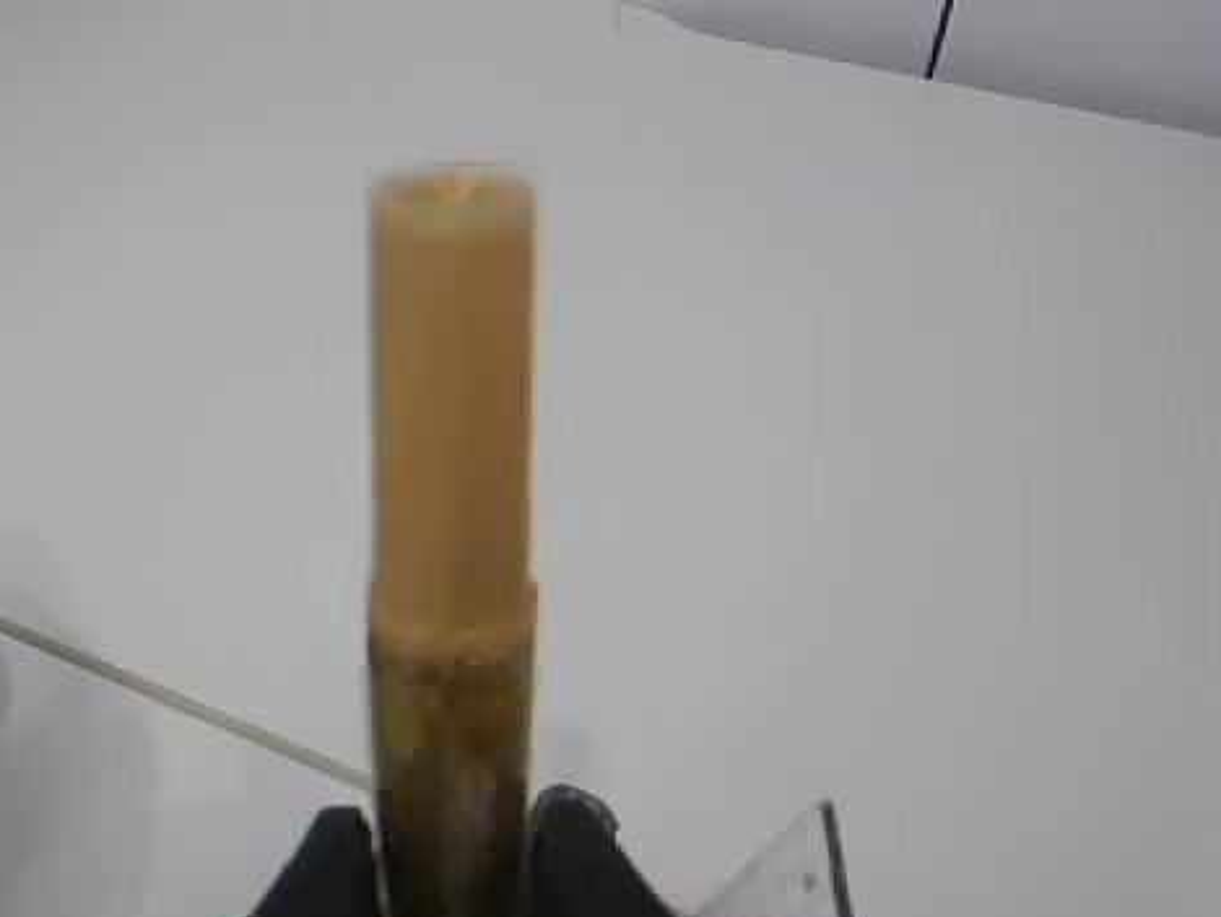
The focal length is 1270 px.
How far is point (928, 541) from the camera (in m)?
0.412
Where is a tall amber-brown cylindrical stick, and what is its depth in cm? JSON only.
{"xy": [453, 390], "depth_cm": 9.2}
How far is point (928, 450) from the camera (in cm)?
45.0
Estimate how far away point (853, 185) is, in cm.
60.6
